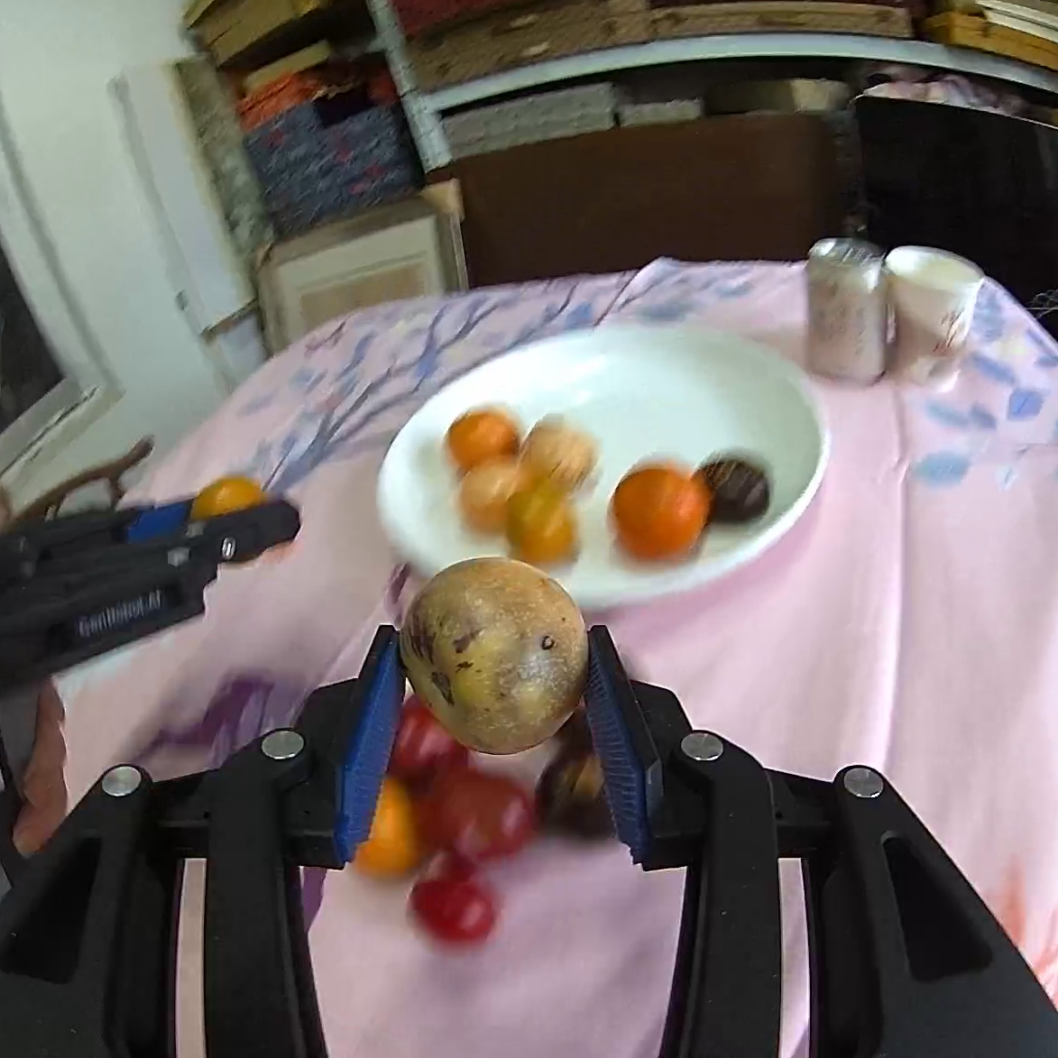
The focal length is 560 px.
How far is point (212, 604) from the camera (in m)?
0.334
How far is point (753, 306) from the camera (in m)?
0.447
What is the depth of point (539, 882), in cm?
16.4
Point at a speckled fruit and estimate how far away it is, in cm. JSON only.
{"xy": [494, 657], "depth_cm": 10.9}
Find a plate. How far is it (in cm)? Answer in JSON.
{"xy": [781, 400], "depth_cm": 29.9}
